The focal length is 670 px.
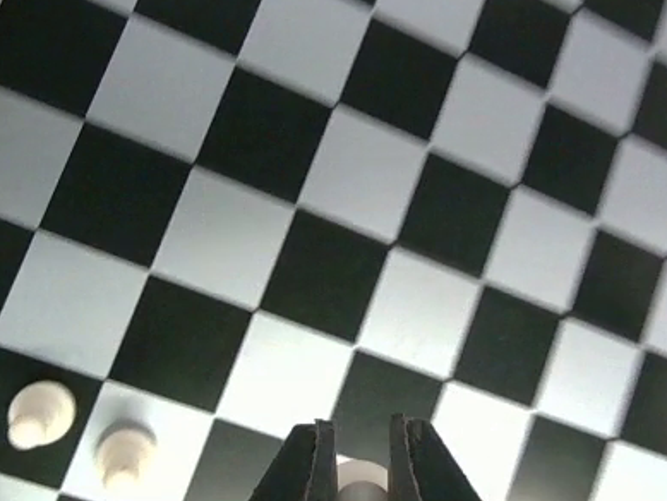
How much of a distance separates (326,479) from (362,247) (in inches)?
5.07

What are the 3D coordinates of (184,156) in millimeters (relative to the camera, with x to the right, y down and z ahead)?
(-42, -27, 191)

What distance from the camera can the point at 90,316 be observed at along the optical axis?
186 millimetres

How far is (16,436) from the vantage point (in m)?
0.161

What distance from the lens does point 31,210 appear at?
18.3 centimetres

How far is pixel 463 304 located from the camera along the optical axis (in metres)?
0.209

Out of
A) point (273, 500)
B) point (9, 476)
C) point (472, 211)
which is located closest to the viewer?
point (273, 500)

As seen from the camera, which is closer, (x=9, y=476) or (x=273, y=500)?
(x=273, y=500)

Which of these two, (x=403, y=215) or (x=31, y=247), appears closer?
(x=31, y=247)

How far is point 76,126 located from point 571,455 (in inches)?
7.16

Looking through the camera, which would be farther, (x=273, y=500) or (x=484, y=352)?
(x=484, y=352)

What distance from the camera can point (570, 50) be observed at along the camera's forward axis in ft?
0.707

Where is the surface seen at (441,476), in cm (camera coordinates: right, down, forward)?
(1.2, 2.4, 7.4)

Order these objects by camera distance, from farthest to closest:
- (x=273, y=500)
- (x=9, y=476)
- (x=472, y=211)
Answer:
(x=472, y=211) → (x=9, y=476) → (x=273, y=500)

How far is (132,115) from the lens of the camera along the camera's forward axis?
0.188m

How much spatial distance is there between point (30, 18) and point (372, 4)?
0.097m

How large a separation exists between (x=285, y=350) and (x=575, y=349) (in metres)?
0.095

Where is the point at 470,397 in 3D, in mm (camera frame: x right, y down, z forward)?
(43, 45, 210)

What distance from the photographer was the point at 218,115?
193mm

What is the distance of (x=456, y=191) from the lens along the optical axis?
0.208 metres

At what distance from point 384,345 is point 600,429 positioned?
0.080 meters

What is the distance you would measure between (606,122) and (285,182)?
0.110 m

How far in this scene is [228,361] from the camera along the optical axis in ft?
0.637
